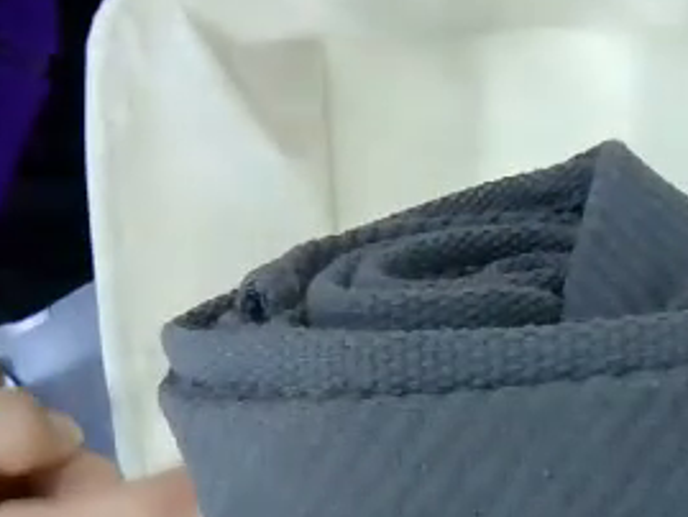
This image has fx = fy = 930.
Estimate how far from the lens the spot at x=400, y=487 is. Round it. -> The camera sees the spot at x=400, y=487 at a depth of 8 cm.
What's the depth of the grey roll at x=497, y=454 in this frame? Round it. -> The distance from the camera to the grey roll at x=497, y=454 is 7 cm.
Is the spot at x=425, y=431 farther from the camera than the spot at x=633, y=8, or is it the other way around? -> Given the spot at x=425, y=431 and the spot at x=633, y=8, the farther one from the lens is the spot at x=633, y=8.
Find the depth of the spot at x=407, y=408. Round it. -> In camera coordinates, the spot at x=407, y=408 has a depth of 7 cm.
